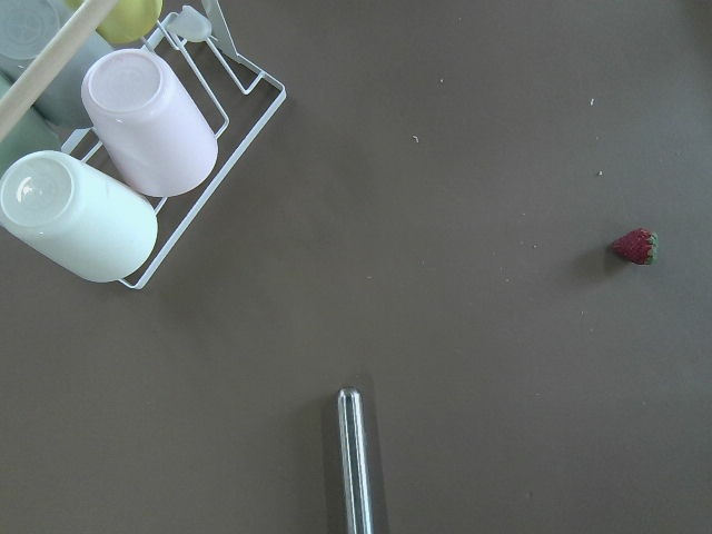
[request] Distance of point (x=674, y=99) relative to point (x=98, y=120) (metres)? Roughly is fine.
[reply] 0.51 meters
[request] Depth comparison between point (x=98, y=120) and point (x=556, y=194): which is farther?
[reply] Point (x=556, y=194)
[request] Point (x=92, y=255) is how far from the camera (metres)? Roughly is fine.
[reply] 0.34 meters
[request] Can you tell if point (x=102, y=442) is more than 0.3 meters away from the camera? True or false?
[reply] True
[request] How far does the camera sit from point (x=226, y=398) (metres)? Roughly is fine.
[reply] 0.45 meters
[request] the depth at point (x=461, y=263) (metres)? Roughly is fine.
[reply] 0.47 meters
